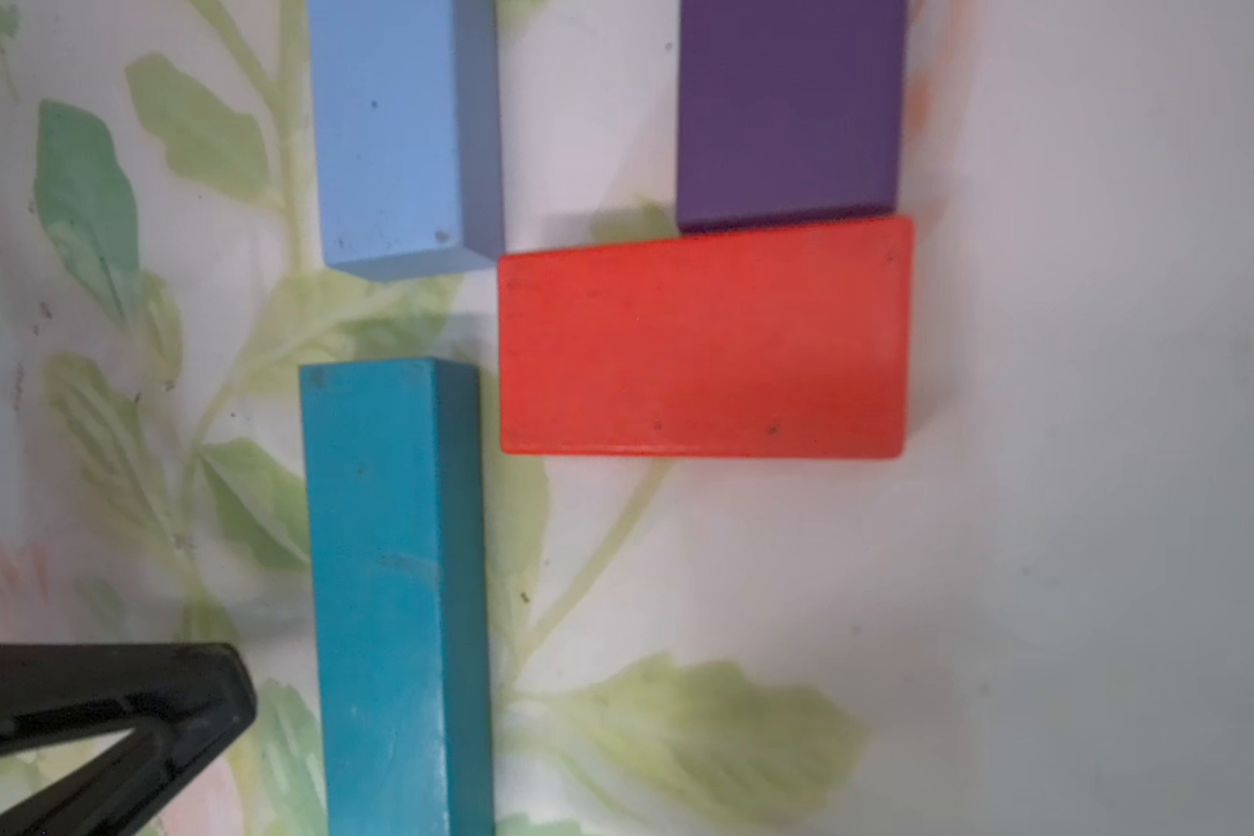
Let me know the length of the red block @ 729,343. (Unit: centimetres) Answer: About 5.9cm
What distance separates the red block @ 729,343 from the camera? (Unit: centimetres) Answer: About 9.0cm
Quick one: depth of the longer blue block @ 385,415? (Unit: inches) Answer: About 4.4in
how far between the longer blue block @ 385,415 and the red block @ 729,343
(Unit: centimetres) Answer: About 6.0cm
